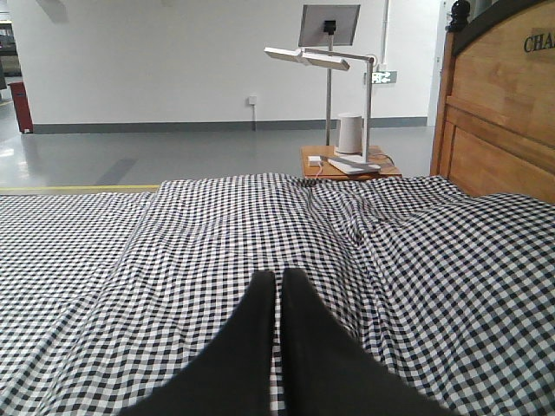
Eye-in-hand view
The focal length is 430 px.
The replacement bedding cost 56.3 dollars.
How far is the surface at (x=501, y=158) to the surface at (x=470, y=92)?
10.0 inches
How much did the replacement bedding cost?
It cost 56.3 dollars.
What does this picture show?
A surface covered with a black and white checked sheet, with a wooden headboard on the right and a lamp-like stand behind it in a large room, seen past a dark gripper at the bottom edge.
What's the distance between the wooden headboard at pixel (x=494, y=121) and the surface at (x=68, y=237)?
47.3 inches
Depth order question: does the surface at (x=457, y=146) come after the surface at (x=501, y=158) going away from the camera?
Yes
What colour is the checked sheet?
Black and white
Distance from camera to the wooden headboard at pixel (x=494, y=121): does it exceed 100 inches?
No
